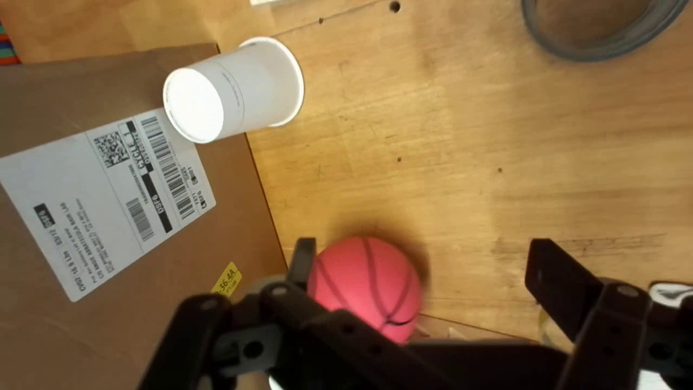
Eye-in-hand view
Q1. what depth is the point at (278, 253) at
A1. The point at (278, 253) is at a depth of 19.4 in.

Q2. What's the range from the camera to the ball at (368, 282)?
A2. Along the camera's viewing axis, the ball at (368, 282) is 14.1 in out.

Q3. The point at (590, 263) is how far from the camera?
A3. The camera depth at the point at (590, 263) is 14.2 in.

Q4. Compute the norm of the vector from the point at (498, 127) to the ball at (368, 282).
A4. Between the point at (498, 127) and the ball at (368, 282), the distance is 7.0 in.

